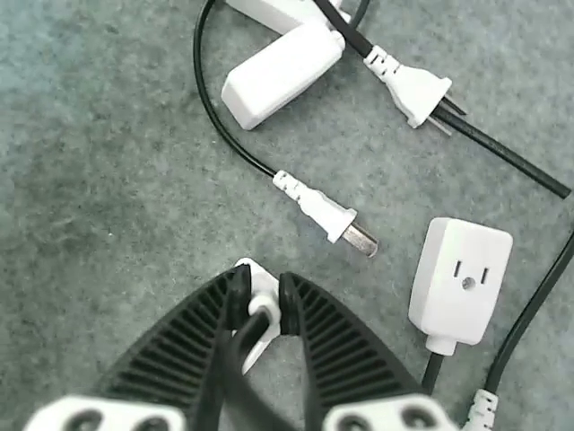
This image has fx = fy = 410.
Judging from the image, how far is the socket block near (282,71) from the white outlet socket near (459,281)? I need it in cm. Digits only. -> 11.0
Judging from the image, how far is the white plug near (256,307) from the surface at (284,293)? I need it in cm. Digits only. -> 1.0
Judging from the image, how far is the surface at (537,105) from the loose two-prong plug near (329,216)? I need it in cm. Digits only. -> 12.7
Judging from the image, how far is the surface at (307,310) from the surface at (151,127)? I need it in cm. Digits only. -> 11.9
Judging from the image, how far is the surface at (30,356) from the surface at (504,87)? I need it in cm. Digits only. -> 25.0
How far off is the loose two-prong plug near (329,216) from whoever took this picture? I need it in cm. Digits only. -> 17.0
